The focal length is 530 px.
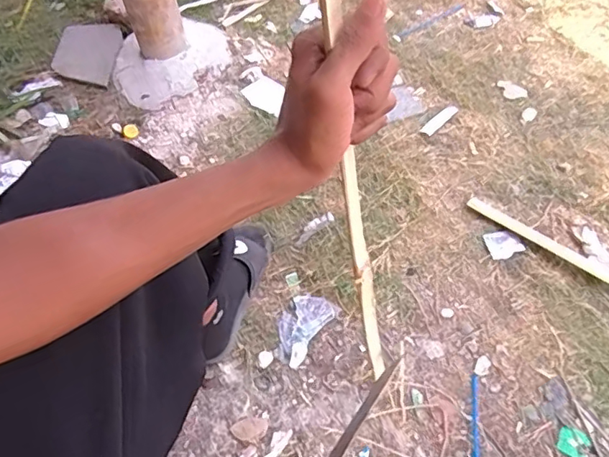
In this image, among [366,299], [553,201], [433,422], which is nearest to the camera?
[366,299]

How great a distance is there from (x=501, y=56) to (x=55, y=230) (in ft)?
3.937

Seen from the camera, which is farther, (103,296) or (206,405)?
(206,405)

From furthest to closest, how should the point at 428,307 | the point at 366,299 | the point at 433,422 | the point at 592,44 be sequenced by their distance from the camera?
1. the point at 592,44
2. the point at 428,307
3. the point at 433,422
4. the point at 366,299

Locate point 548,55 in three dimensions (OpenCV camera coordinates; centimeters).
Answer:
(56.8, -40.5, 126.1)

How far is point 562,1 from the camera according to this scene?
4.569 feet

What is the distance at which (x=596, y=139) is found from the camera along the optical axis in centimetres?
109.3

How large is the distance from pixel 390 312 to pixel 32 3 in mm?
1297

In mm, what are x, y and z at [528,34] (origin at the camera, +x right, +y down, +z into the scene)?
(544, -473, 1313)

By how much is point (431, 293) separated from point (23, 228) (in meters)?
0.686

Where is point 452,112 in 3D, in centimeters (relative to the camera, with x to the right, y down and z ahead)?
(30.9, -24.3, 112.5)

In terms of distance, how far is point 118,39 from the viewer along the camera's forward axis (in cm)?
130.7

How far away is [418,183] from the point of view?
1006 millimetres

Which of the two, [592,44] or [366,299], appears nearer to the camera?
[366,299]

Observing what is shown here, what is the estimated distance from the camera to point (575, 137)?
1095 millimetres

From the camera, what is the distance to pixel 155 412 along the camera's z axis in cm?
37.5

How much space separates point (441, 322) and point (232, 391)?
0.337 meters

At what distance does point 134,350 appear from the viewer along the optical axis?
0.361 metres

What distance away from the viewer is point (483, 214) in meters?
0.957

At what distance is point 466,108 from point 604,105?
0.292 m

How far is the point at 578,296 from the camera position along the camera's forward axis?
875 mm

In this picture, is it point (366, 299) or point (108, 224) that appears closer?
point (108, 224)

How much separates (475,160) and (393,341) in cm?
43.3
